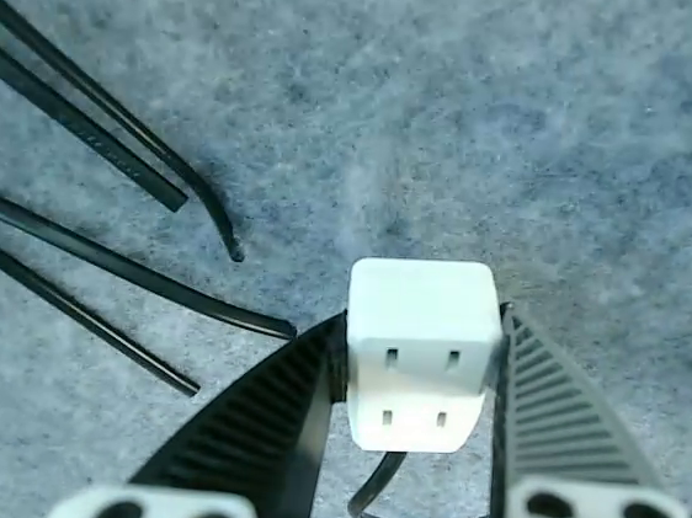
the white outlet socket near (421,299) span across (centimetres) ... 3.1
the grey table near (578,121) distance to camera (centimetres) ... 14.9
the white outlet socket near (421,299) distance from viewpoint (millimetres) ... 124
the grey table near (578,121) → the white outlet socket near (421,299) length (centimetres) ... 6.8
